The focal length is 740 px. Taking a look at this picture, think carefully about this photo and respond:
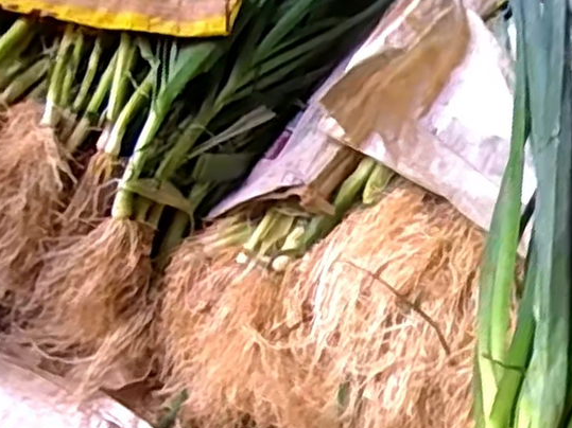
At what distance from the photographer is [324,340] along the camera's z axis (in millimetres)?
614

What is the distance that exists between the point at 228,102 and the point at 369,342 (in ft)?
1.001

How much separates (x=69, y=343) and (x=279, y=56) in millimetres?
368

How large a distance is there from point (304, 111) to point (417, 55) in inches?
9.77

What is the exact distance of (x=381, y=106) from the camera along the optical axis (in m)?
0.580

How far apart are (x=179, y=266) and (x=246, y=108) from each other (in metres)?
0.183

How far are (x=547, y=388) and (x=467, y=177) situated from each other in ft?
0.780

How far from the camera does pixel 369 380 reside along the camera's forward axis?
571 mm

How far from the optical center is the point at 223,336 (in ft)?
2.194

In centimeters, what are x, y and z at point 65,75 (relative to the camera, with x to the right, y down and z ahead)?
(-21.0, -13.2, 71.8)

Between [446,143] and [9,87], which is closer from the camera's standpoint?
[446,143]

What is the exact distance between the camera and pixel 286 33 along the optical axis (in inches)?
31.15

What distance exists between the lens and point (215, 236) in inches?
28.48

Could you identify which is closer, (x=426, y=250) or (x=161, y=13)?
(x=426, y=250)

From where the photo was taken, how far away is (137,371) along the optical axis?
0.751 meters

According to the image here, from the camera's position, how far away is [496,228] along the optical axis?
0.487 m

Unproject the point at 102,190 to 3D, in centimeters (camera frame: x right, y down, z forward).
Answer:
(-16.7, -2.2, 68.6)

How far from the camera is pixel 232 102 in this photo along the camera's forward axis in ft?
2.486

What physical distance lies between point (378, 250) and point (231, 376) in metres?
0.183

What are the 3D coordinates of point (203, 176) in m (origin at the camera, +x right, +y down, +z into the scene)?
(-0.082, -0.038, 0.747)
